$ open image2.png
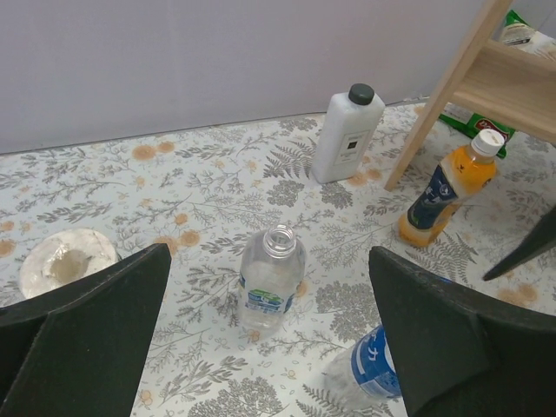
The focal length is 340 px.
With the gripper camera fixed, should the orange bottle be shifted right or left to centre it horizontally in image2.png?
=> left
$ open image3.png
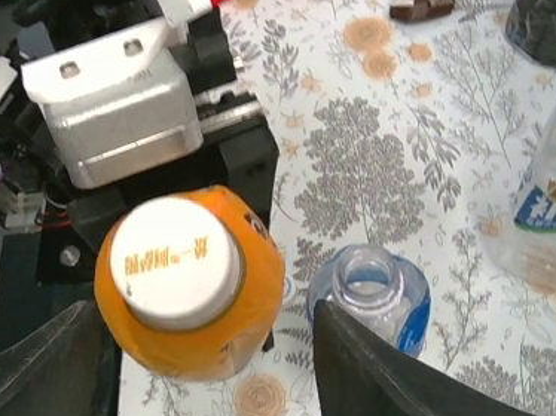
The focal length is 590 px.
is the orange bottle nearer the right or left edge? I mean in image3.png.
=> left
